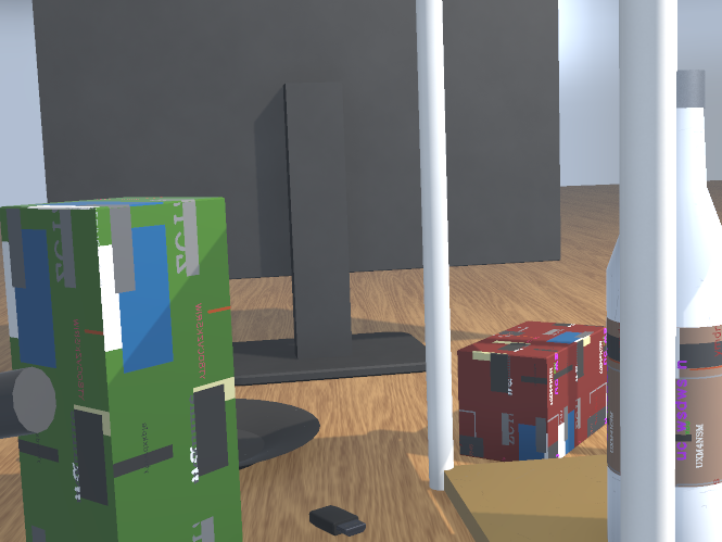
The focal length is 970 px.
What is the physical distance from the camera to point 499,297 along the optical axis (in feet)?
4.51

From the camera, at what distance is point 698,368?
0.44 m

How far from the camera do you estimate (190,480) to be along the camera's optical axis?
1.443 ft

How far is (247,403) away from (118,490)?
36.9 centimetres

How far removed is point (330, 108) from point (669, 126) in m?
0.69

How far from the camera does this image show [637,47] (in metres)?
0.27

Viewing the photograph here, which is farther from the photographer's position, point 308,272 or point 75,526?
point 308,272

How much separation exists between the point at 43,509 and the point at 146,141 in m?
0.55

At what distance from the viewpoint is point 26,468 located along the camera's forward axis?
1.462 feet

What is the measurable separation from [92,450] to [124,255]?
8.5 centimetres

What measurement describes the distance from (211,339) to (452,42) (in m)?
0.61

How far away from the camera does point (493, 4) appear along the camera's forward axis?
980 mm

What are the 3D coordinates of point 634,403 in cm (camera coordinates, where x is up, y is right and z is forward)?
(-3.9, 8.0, 28.2)

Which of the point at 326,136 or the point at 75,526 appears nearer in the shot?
the point at 75,526

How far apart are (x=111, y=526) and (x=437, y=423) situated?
0.24 meters

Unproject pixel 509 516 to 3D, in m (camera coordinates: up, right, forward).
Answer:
(-0.133, 0.081, 0.526)

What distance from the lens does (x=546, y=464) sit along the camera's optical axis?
0.61 metres

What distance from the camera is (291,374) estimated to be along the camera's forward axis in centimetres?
90.4

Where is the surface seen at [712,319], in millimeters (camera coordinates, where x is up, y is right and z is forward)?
(-22, 160, 441)

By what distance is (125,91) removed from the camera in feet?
3.04
